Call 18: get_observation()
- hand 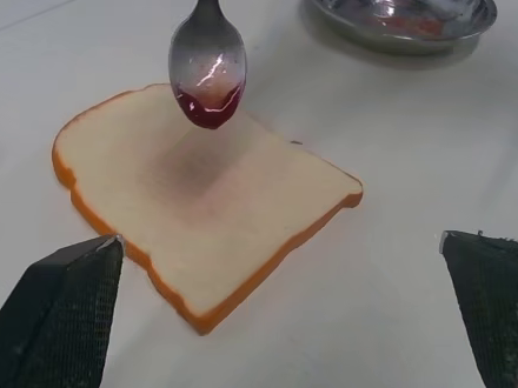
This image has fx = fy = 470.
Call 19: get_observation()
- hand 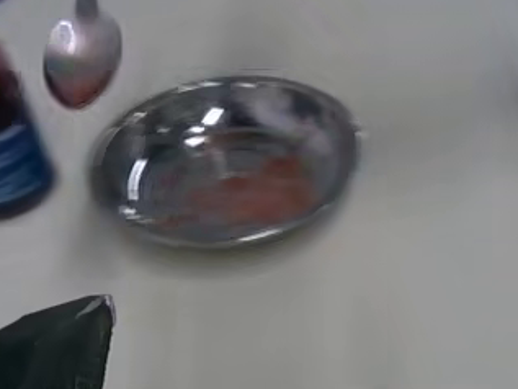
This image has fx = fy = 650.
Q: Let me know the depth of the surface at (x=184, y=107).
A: approximately 38 cm
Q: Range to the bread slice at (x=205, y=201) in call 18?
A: approximately 22 cm
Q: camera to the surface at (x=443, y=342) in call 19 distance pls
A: approximately 26 cm
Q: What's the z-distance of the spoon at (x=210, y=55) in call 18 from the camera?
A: approximately 18 cm
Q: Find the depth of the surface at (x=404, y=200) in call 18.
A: approximately 24 cm
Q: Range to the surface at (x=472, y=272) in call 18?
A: approximately 9 cm
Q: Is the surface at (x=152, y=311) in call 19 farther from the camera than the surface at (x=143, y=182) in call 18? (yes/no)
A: yes
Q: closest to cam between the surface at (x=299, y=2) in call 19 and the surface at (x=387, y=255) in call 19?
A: the surface at (x=387, y=255) in call 19
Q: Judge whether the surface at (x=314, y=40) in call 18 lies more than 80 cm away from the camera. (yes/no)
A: no
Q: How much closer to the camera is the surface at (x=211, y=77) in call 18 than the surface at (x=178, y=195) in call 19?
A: 17 cm
